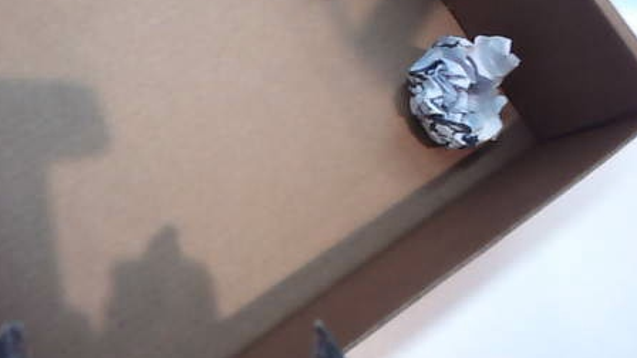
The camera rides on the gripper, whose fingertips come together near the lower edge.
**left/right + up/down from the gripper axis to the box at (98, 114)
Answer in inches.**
1.5 left and 1.4 down

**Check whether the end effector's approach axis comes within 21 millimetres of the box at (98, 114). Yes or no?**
no

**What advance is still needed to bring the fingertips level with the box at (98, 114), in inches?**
5.1

